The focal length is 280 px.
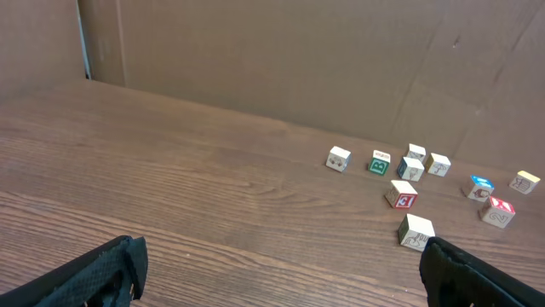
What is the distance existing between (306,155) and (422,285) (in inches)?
10.68

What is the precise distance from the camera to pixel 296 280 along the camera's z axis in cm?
27.8

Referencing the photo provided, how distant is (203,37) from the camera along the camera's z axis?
59.8 centimetres

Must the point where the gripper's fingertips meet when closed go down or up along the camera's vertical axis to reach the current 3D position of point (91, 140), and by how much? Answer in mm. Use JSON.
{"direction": "up", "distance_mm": 56}

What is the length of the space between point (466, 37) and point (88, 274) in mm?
634

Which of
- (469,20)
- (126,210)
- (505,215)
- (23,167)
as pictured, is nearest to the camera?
(126,210)

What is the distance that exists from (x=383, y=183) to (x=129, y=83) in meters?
0.64

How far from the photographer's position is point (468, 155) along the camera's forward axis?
60.6cm

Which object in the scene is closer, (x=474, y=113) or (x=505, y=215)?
(x=505, y=215)

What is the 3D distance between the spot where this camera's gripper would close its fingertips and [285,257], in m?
0.22

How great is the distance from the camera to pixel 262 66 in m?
0.60

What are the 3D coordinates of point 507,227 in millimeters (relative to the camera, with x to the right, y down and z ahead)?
(351, 109, 410)

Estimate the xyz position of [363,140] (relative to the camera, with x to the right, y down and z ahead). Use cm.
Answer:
(19.6, -3.0, 60.7)

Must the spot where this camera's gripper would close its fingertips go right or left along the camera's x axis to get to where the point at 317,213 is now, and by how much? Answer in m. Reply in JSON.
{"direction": "right", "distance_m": 0.059}

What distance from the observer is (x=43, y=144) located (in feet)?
1.34

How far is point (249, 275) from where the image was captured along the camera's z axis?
0.27 metres

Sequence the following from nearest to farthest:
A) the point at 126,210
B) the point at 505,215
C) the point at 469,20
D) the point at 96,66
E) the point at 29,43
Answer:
1. the point at 126,210
2. the point at 505,215
3. the point at 469,20
4. the point at 29,43
5. the point at 96,66

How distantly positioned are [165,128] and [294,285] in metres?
0.37

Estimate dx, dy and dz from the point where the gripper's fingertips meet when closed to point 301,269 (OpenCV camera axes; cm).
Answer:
(3.0, 8.7, 19.4)

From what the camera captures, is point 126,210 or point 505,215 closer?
point 126,210

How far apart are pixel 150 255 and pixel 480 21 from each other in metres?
0.63

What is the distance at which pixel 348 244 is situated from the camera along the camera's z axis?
1.085 ft

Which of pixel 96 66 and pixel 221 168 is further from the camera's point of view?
pixel 96 66

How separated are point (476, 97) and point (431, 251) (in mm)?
596

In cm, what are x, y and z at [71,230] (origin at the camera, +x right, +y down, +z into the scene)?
(-21.2, 8.0, 28.6)

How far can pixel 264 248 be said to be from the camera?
0.31m

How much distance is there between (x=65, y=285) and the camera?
0.207 feet
